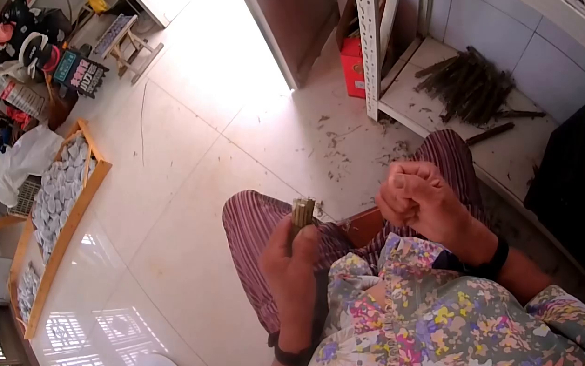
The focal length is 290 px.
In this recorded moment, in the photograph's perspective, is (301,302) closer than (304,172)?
Yes

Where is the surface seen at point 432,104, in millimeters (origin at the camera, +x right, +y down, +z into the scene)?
(489, -276, 889)

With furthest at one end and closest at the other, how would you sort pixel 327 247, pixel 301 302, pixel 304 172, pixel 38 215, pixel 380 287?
pixel 38 215, pixel 304 172, pixel 327 247, pixel 380 287, pixel 301 302

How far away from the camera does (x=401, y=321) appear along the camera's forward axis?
261 mm

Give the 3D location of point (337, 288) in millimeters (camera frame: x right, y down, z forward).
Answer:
(62, 146, 378)

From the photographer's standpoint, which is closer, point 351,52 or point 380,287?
point 380,287

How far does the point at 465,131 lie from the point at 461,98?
0.123m

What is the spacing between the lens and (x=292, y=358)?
0.308 m

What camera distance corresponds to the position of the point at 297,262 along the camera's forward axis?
295 mm

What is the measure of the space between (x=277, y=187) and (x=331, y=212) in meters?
0.238

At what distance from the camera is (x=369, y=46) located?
69.2 cm

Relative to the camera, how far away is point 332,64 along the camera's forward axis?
1.241m

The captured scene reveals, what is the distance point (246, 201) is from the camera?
63.0 cm

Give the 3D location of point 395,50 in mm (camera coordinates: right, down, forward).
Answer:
(427, -549, 1045)

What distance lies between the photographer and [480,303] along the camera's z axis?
0.737 feet

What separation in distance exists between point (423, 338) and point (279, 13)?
3.278ft

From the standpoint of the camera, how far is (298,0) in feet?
3.071

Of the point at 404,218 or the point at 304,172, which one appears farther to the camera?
the point at 304,172

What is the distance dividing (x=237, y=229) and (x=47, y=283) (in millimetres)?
1874

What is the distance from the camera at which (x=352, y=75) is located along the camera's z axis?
39.67 inches

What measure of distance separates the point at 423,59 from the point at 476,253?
92.0 centimetres

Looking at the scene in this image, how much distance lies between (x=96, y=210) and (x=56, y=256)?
50.3 cm

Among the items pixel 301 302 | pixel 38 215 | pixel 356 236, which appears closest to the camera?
pixel 301 302
